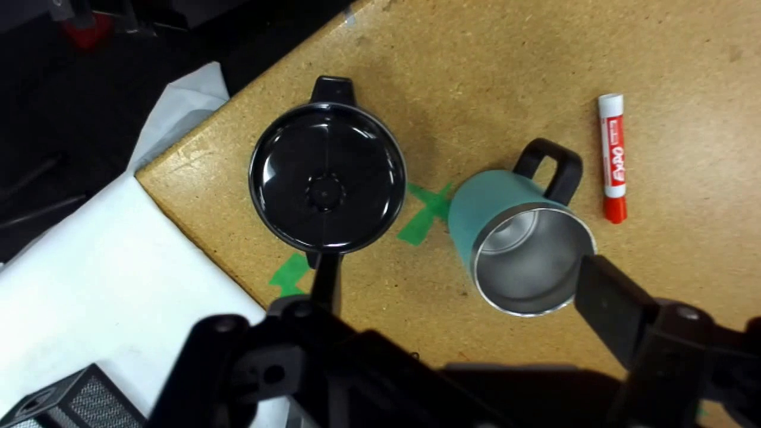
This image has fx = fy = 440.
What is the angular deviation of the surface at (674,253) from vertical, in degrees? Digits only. 90
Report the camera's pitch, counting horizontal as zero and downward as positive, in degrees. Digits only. 69
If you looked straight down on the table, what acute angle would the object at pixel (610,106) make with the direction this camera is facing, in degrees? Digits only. 10
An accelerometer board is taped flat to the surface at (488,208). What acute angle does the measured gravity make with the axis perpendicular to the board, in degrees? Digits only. 90
